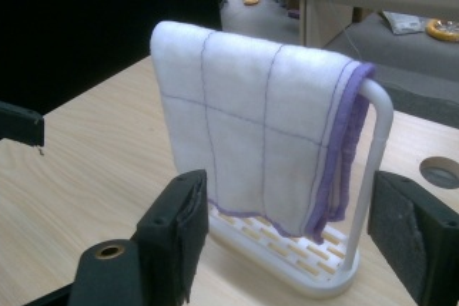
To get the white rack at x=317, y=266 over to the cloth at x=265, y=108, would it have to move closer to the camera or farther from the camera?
closer
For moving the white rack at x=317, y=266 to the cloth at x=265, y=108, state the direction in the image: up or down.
up
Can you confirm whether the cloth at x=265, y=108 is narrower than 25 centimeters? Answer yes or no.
yes
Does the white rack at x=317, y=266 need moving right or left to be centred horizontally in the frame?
left
